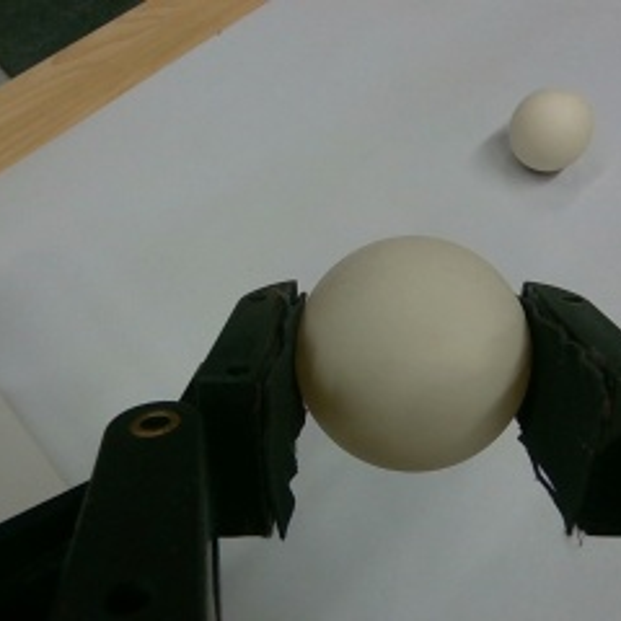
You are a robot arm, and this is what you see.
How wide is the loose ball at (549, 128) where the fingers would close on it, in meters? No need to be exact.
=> Approx. 0.04 m
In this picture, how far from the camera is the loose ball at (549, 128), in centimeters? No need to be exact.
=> Approx. 26 cm
